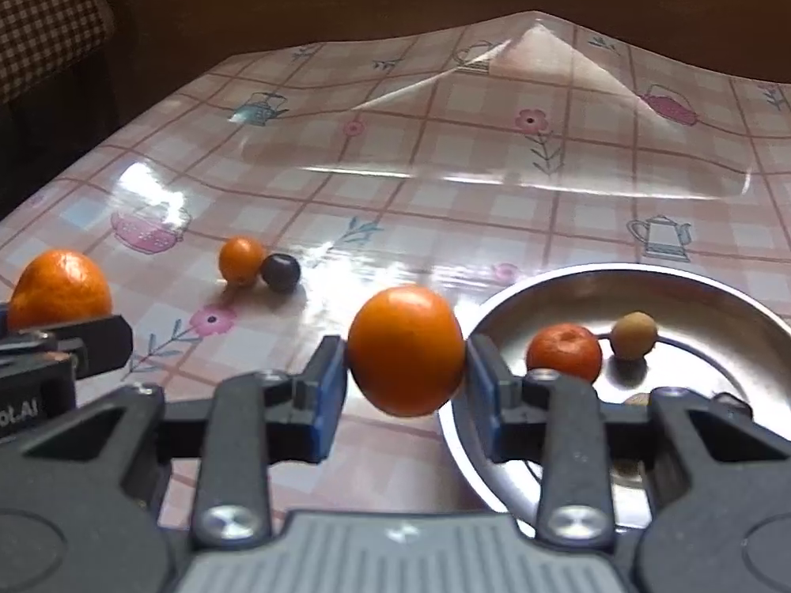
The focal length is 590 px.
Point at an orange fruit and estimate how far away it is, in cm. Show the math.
Position in the image: (404, 345)
Edges: (405, 286), (405, 417)
Span in the image = 417 - 286 = 131 px
Physical span: about 3.2 cm
Distance from the camera = focal length * physical span / span in the image = 590 * 3.2 / 131 = 14.4 cm
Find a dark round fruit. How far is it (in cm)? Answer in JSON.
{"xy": [281, 270], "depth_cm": 34.6}
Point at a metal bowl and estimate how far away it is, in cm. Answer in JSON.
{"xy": [720, 341], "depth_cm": 28.2}
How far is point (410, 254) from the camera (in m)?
0.377
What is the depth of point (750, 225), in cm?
38.0
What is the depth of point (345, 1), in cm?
100.4
